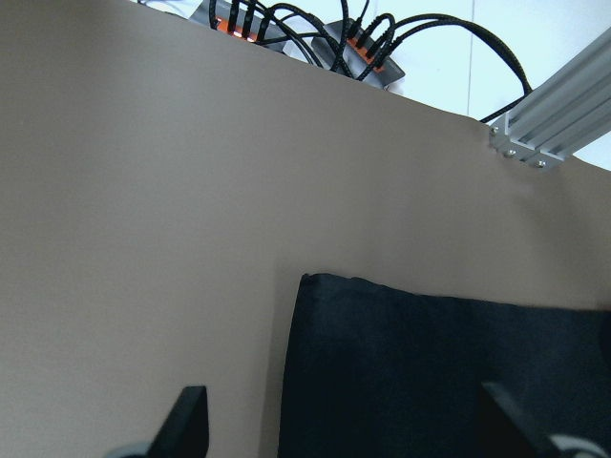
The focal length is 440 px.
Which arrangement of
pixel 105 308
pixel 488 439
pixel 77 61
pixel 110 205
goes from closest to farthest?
1. pixel 488 439
2. pixel 105 308
3. pixel 110 205
4. pixel 77 61

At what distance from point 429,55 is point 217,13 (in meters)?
0.273

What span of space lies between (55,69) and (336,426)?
0.329 meters

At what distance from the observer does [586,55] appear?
33.4cm

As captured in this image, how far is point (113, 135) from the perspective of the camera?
13.00 inches

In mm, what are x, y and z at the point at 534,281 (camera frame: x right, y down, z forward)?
(200, 44, 390)

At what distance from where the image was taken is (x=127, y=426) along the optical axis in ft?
0.852

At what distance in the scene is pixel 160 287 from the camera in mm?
299

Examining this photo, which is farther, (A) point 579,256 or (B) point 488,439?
(A) point 579,256

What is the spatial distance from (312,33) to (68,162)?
10.75 inches

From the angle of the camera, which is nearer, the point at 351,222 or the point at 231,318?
the point at 231,318

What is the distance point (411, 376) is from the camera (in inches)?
12.57

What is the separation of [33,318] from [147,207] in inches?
3.93

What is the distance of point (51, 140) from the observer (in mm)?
316

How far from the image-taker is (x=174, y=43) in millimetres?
370

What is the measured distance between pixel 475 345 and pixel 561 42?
0.540 meters

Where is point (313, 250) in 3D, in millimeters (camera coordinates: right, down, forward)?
(6, 15, 342)

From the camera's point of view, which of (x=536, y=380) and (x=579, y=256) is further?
(x=579, y=256)

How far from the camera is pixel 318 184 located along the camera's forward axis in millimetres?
364

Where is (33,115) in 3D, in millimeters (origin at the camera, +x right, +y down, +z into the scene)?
(-196, -83, 318)

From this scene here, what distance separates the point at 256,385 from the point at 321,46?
35.0 centimetres

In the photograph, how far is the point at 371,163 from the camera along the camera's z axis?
1.267 feet

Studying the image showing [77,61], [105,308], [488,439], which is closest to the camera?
[488,439]
